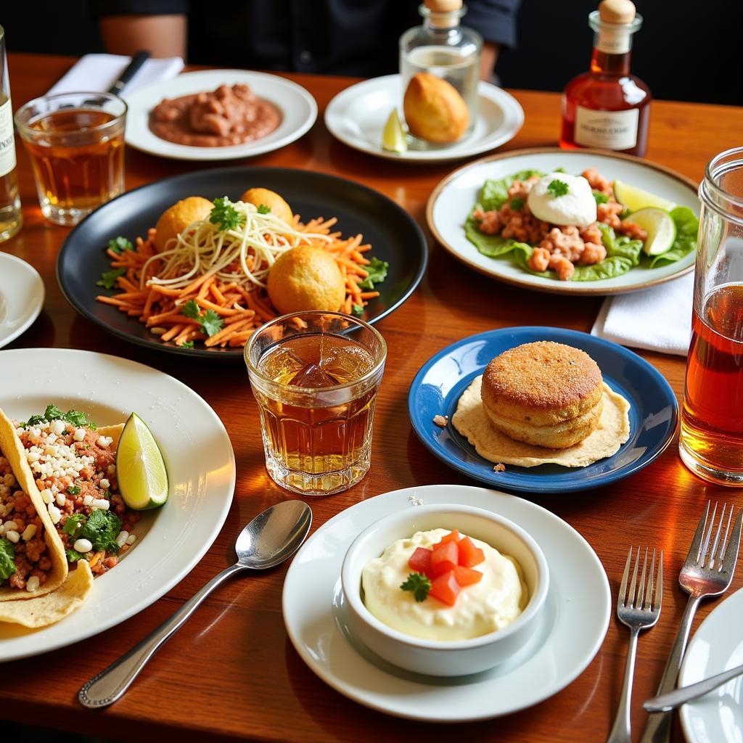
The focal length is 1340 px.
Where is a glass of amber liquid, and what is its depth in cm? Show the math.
Location: (316, 397)
Edges: (315, 311), (318, 494)
Size in pixels = √((318 − 315)² + (494 − 311)²) = 183 px
Physical size ≈ 10.4 cm
Distance from the camera = focal length × physical size / size in pixels = 1340 × 10.4 / 183 = 76.2 cm
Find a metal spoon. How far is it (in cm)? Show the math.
Location: (251, 556)
Edges: (84, 706), (307, 505)
Size in pixels = √((307 − 84)² + (706 − 505)²) = 300 px
Physical size ≈ 15.9 cm
Distance from the camera = focal length × physical size / size in pixels = 1340 × 15.9 / 300 = 71.0 cm
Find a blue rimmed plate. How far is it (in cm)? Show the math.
Location: (542, 477)
Edges: (408, 400), (678, 420)
Size in pixels = √((678 − 408)² + (420 − 400)²) = 271 px
Physical size ≈ 16.2 cm
Distance from the camera = focal length × physical size / size in pixels = 1340 × 16.2 / 271 = 80.1 cm
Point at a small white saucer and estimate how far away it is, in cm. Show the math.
Location: (458, 692)
Edges: (284, 617), (610, 614)
Size in pixels = √((610 − 284)² + (617 − 614)²) = 326 px
Physical size ≈ 15.8 cm
Distance from the camera = focal length × physical size / size in pixels = 1340 × 15.8 / 326 = 64.9 cm
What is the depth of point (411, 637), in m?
0.625
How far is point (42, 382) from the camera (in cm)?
82.1
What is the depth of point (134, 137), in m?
1.139
